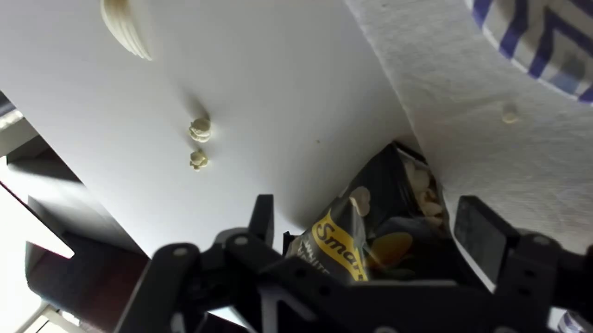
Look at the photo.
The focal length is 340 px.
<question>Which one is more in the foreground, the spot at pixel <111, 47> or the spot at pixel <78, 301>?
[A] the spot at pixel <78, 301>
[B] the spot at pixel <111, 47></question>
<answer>[B] the spot at pixel <111, 47></answer>
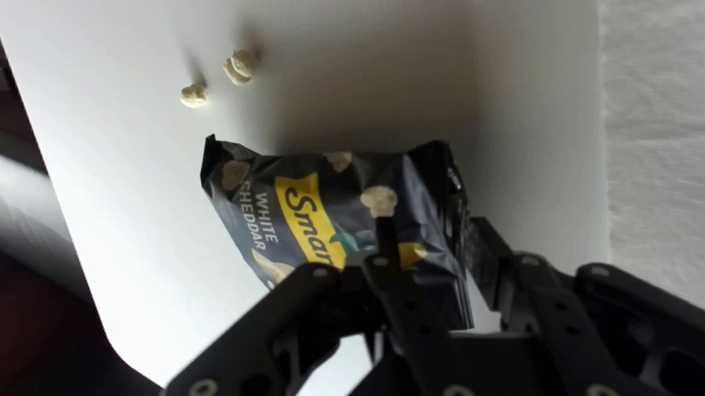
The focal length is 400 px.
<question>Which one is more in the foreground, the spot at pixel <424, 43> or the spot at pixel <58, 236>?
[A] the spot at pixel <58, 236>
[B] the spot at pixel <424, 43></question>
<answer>[B] the spot at pixel <424, 43></answer>
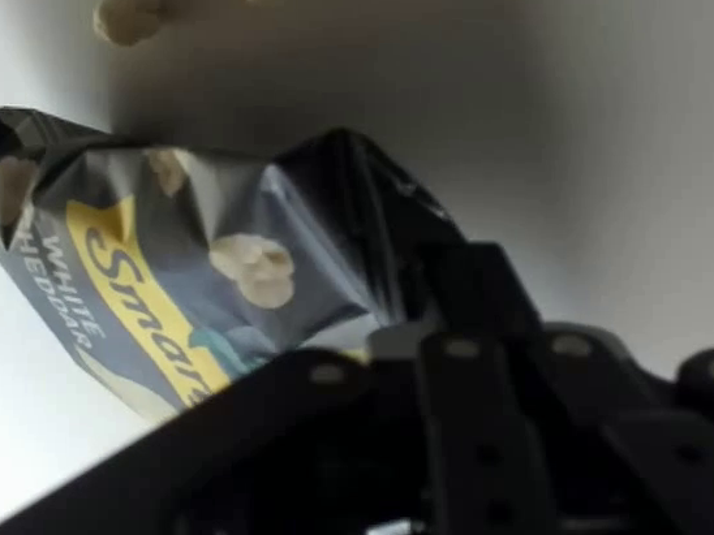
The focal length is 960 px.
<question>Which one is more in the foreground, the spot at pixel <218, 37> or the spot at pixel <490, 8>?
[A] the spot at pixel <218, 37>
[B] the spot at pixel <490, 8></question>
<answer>[B] the spot at pixel <490, 8></answer>
